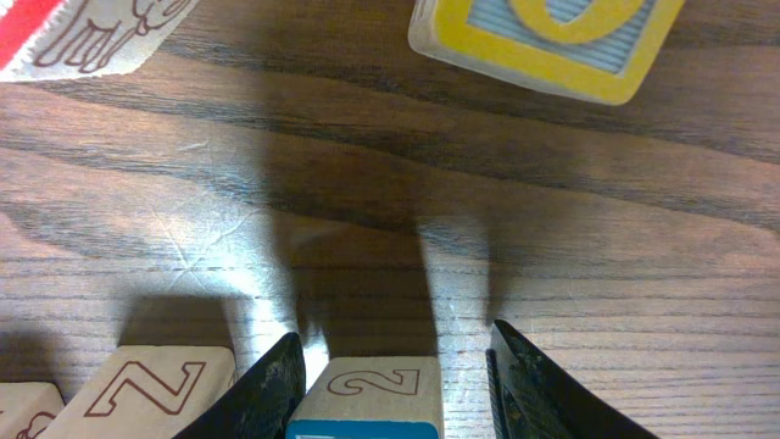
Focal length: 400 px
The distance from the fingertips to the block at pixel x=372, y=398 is fourteen millimetres.
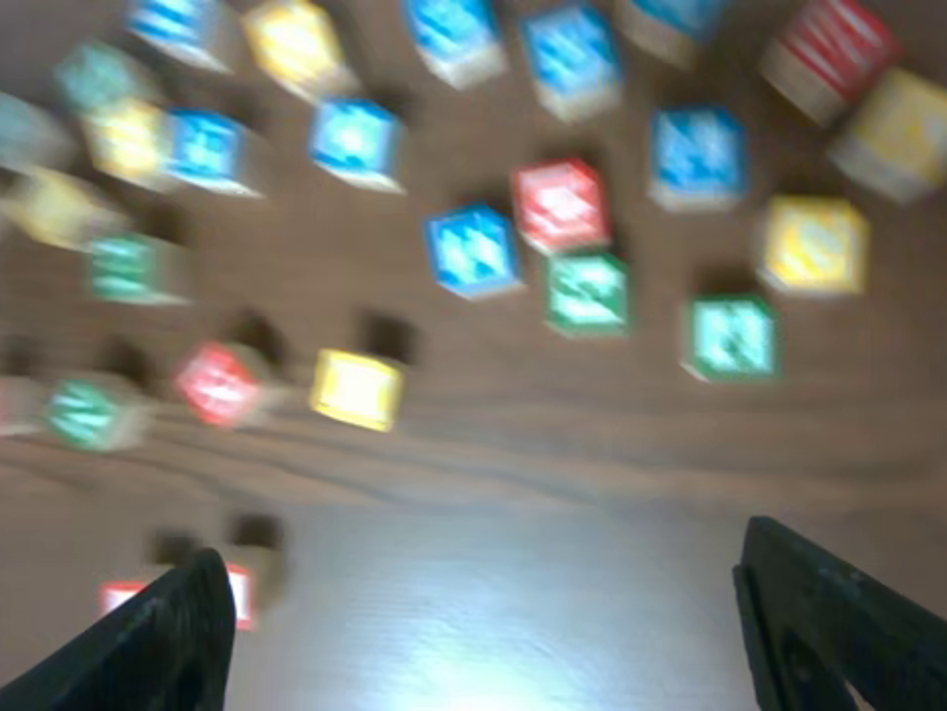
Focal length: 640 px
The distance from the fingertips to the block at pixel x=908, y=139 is two hundred sixty millimetres.
